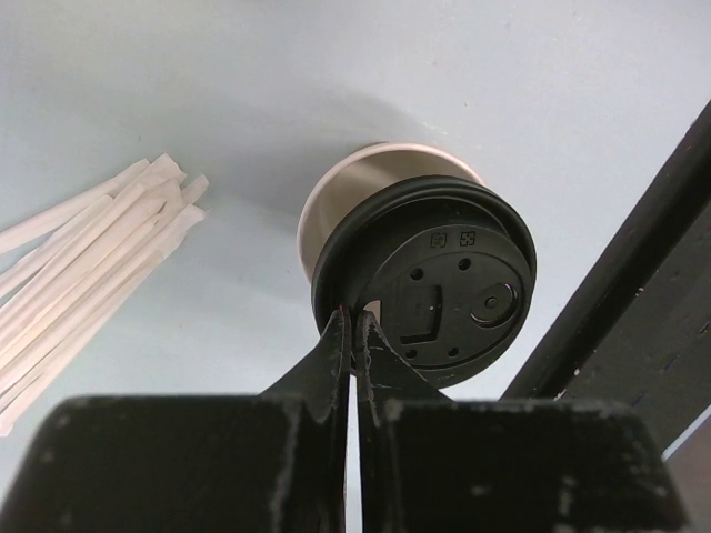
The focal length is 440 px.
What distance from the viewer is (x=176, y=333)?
308mm

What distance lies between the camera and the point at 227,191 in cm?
26.8

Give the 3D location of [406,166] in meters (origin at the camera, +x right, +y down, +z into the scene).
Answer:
(0.027, -0.060, 0.252)

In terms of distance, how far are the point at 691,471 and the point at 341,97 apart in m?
0.43

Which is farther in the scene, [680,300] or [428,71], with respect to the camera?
[680,300]

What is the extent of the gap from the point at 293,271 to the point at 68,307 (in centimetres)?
15.5

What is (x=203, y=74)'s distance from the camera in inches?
9.46

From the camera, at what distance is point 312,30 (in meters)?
0.23

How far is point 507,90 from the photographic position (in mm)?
249

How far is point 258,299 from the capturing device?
299mm

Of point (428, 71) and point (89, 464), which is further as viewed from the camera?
point (428, 71)

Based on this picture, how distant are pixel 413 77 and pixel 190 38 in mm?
124

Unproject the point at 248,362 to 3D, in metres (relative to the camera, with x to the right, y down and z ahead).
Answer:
(-0.082, 0.068, 0.320)

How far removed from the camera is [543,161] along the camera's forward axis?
0.27 m

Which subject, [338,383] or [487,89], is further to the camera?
[487,89]

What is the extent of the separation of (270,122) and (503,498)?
0.825ft

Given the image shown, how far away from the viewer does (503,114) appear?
0.25 m

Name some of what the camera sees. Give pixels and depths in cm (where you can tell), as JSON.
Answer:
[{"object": "round black lid", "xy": [440, 283], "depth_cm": 15.3}, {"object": "brown paper cup", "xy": [354, 191]}]
